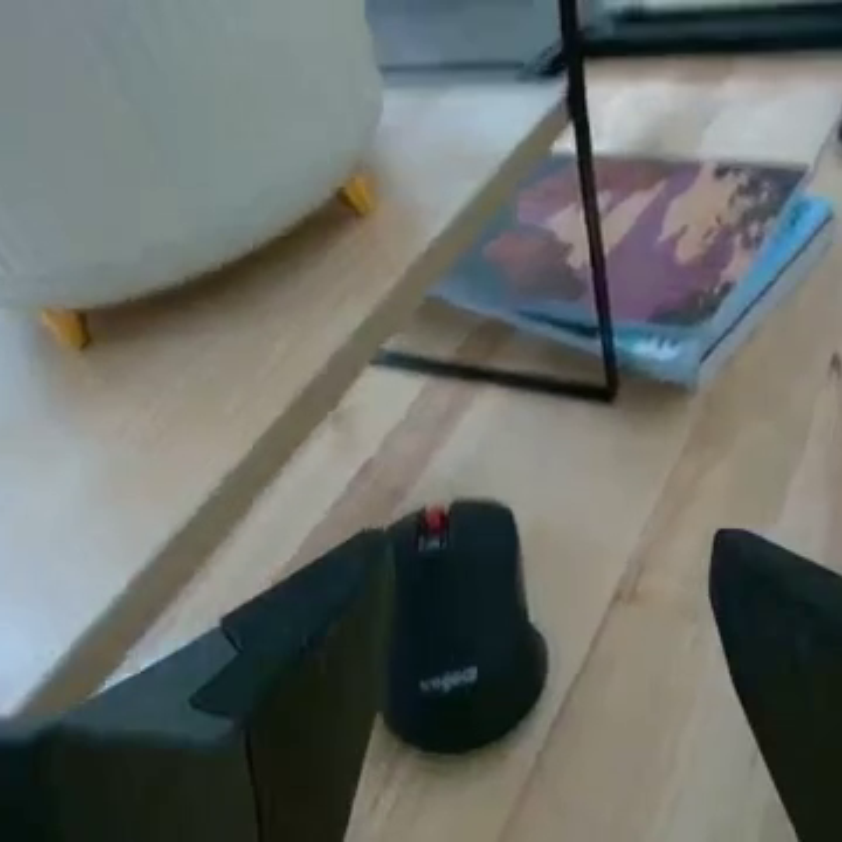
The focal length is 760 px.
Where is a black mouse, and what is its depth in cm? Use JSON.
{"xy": [459, 630], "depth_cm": 25.2}
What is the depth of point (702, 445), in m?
0.327
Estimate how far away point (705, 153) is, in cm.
51.3
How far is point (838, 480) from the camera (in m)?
0.299
